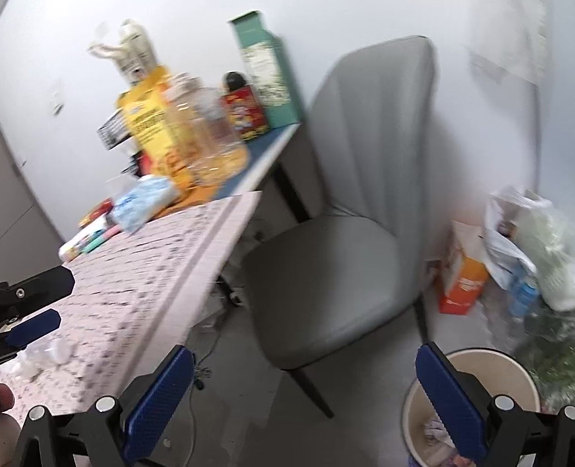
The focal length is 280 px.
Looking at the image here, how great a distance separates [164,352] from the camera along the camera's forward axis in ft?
0.708

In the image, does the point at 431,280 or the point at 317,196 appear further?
the point at 431,280

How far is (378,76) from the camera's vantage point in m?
0.543

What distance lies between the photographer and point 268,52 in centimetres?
64.2

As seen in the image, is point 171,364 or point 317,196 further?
point 317,196

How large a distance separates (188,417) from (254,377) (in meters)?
0.341

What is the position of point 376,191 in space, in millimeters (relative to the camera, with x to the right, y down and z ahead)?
(226, -110, 697)

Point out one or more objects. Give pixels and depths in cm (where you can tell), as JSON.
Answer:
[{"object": "crumpled trash", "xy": [51, 354]}, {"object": "waste bin", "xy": [510, 386], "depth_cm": 32.1}, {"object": "orange box", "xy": [464, 280], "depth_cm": 75.9}, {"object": "grey chair", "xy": [349, 244], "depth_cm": 71.7}]

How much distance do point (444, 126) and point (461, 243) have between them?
370 mm

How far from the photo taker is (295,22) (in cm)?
63.2

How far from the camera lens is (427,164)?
0.407m

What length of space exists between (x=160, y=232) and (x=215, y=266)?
0.194m

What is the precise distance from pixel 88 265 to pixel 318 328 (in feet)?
1.666

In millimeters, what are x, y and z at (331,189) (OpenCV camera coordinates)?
(129, -132, 830)

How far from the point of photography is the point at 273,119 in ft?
2.468

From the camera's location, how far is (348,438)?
67.8 centimetres

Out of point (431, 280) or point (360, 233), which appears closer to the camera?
point (360, 233)

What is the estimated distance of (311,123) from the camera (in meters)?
0.768
